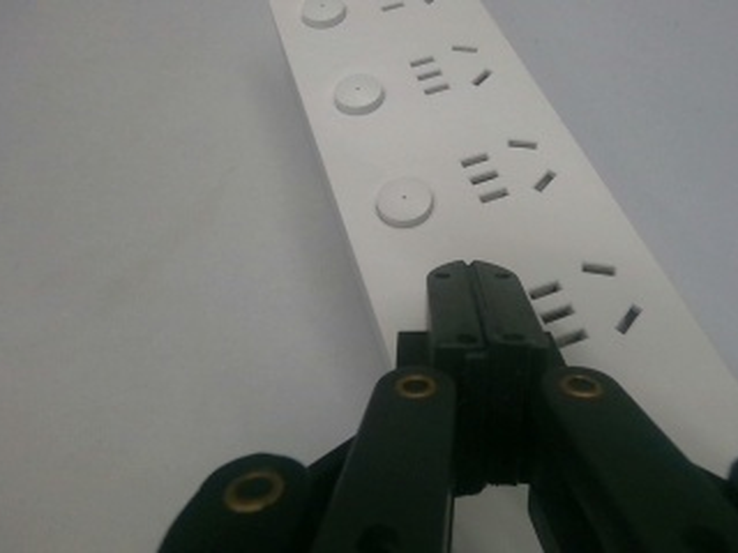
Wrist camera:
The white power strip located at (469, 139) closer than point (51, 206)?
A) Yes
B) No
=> A) Yes
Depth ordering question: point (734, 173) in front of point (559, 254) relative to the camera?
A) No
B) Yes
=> A) No
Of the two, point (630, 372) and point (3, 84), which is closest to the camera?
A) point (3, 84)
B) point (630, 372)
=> B) point (630, 372)
